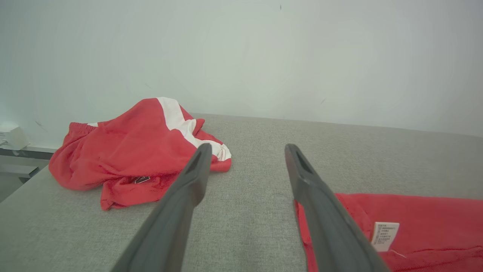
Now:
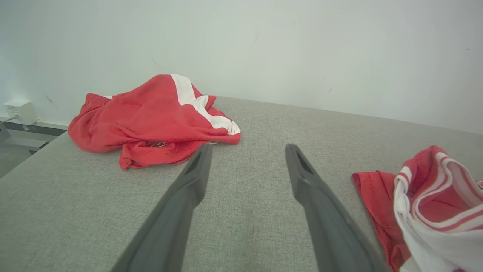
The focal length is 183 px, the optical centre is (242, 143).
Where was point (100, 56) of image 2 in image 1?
[88, 78]
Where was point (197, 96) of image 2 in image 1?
[185, 118]
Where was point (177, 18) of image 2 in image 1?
[164, 36]
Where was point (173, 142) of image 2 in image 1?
[157, 176]
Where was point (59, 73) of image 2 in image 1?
[47, 96]
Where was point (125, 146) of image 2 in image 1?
[106, 184]
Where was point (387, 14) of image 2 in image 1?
[376, 21]
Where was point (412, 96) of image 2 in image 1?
[406, 101]
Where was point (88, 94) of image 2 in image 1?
[71, 123]
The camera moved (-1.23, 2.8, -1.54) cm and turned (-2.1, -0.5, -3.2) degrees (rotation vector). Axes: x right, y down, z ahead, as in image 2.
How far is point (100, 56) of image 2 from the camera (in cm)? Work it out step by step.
In image 1: (88, 78)
Lens distortion: too large to triangulate
Depth ≈ 58.2 cm
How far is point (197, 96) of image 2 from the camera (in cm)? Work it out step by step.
In image 1: (185, 118)
Lens distortion: small
Without the rotation = (185, 118) rotated by (2.1, 0.5, 3.2) degrees = (188, 108)
Disparity in y = 108 − 96 = 12 px
Pixels from centre = 108 − 143 = -35 px
Depth = (focal length × move down − pixels from centre × move ahead) / disparity = (183 × 2.8 − (-35) × (-1.54)) / 12 = (512.4 − 53.9) / 12 = 458.5 / 12 = 38.2 cm
